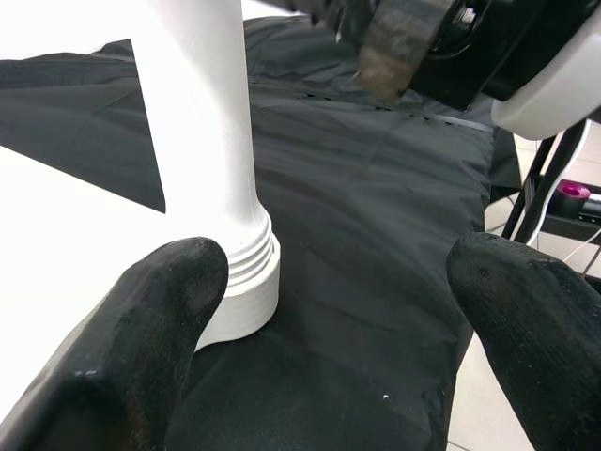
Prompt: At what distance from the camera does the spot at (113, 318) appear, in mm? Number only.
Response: 62

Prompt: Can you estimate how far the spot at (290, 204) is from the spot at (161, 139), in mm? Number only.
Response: 170

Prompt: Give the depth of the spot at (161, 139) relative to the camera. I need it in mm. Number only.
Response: 147

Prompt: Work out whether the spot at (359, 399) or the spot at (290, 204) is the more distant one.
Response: spot at (290, 204)

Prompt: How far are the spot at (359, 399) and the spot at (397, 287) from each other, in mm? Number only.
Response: 76

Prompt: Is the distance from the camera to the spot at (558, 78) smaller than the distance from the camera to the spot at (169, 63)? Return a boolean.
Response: true

